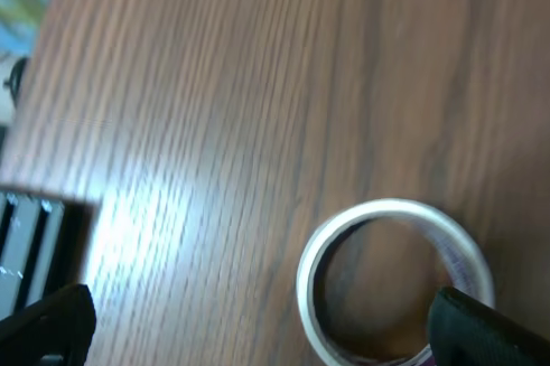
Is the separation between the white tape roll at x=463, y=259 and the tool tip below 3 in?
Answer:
No.
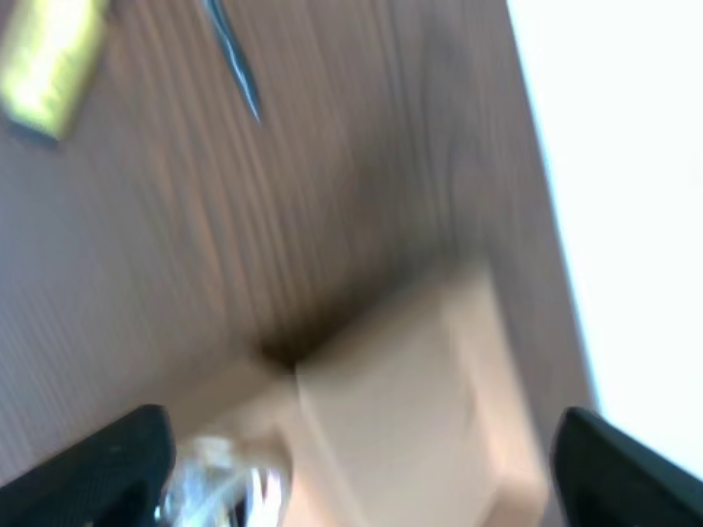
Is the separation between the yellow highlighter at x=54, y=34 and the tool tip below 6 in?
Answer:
No.
